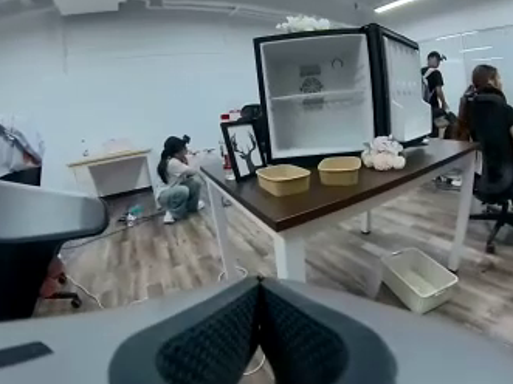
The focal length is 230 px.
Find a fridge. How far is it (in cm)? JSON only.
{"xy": [307, 110], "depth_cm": 102.5}
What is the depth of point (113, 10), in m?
2.792
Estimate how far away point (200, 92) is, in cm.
364.4
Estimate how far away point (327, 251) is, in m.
1.611
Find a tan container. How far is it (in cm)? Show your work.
Pixel: (338, 171)
Edges: (318, 171), (358, 171)
Apparent size = 358 - 318 = 40 px
Physical size ~ 10.9 cm
Distance from the camera = focal length * physical size / apparent size = 230 * 10.9 / 40 = 62.7 cm
